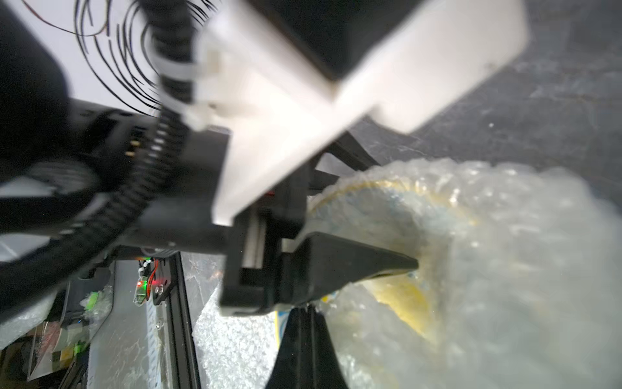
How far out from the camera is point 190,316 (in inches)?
11.64

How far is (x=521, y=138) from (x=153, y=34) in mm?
168

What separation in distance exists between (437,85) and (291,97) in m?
0.030

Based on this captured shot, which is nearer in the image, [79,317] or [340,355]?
[340,355]

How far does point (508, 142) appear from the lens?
12.1cm

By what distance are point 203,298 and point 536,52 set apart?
370 mm

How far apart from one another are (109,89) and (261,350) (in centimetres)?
58.8

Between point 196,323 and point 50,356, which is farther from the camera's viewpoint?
point 50,356

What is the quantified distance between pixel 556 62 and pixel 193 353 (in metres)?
0.408

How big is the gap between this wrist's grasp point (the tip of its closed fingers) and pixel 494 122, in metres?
0.146

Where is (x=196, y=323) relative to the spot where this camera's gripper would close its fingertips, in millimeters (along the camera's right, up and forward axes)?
(-141, -106, 185)

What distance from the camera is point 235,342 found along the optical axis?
0.223m

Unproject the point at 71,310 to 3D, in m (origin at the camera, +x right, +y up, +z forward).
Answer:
(-0.518, -0.241, 0.479)

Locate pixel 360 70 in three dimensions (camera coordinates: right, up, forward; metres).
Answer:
(0.011, 0.023, 0.044)

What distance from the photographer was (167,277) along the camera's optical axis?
0.336 meters

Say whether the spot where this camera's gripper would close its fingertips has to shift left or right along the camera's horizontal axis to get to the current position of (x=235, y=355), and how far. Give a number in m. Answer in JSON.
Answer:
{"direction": "left", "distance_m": 0.071}

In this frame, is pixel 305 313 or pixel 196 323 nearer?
pixel 305 313

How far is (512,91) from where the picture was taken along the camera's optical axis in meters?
0.125

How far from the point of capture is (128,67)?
46.5cm

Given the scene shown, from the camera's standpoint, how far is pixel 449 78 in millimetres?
43

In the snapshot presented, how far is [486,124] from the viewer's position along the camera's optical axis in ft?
0.425

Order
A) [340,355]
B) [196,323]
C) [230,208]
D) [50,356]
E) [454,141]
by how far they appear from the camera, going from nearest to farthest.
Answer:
[230,208] < [340,355] < [454,141] < [196,323] < [50,356]

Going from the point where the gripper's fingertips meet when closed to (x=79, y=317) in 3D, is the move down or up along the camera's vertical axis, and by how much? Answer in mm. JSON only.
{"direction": "down", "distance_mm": 211}

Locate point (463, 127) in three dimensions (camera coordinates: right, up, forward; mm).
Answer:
(99, 39, 136)

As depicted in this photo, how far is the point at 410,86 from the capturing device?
0.044 m

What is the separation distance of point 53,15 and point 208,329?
22.06 inches

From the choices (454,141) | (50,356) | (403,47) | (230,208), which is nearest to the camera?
(403,47)
